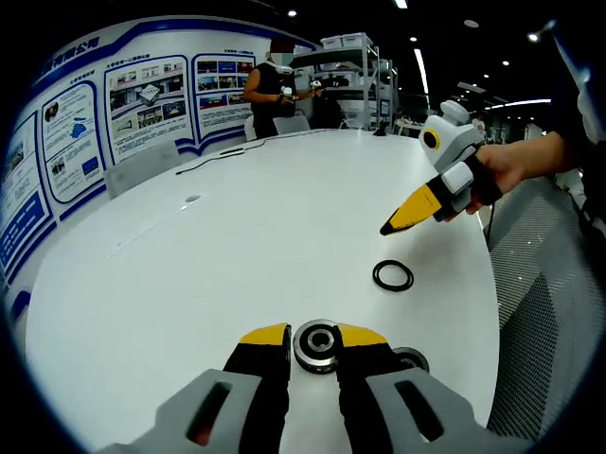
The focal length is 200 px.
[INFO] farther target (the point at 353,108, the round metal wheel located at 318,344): the point at 353,108
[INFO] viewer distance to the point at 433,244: 0.246 m
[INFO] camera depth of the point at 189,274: 0.217 m
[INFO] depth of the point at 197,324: 0.160 m
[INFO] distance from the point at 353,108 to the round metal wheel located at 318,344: 3.543 m
